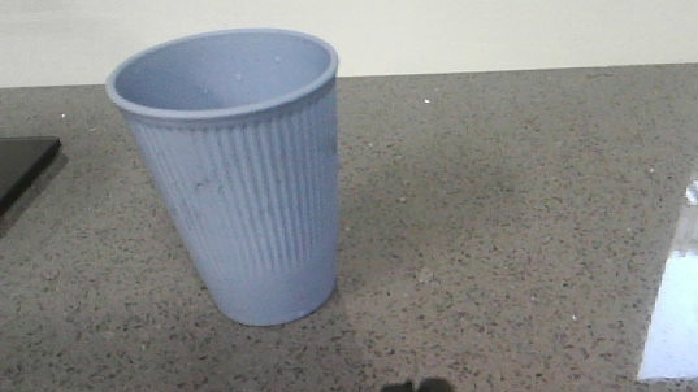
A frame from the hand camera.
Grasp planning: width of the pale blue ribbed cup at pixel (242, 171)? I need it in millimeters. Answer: 71 millimeters
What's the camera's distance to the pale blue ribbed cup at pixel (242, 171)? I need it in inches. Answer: 8.6 inches
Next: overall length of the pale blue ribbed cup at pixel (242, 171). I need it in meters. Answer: 0.120 meters
